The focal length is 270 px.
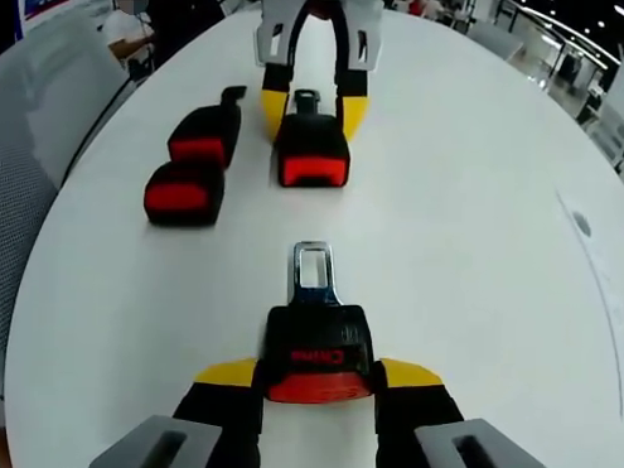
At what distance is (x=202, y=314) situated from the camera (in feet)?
0.449

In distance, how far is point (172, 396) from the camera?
0.355 feet

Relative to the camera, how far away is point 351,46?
6.79 inches

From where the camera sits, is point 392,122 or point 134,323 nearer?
point 134,323

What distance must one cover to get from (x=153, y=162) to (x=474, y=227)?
0.926 ft

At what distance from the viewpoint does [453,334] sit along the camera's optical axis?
0.457 ft

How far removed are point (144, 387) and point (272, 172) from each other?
0.175 m

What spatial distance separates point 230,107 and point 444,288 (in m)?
0.223

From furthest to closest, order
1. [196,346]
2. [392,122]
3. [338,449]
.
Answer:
[392,122]
[196,346]
[338,449]

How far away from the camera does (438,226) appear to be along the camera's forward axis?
186 mm

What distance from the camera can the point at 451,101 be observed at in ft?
1.081

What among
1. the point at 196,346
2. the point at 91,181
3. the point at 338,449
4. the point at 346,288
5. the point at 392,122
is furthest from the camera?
the point at 392,122

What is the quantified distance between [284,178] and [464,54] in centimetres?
83.9

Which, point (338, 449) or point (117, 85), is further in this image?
point (117, 85)

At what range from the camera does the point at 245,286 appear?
149 mm

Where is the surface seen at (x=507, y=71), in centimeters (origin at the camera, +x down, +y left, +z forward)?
(-58.9, -71.0, 63.7)

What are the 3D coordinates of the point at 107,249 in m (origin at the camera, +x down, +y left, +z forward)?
(0.011, 0.148, 0.152)

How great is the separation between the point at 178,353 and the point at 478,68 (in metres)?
0.834

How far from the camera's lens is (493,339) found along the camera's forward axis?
5.39 inches

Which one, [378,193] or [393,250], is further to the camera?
[378,193]

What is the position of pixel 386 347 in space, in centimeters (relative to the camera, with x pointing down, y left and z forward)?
(6.3, -4.1, 13.5)

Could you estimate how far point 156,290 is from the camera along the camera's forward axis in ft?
0.463

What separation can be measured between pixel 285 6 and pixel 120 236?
21.0 centimetres
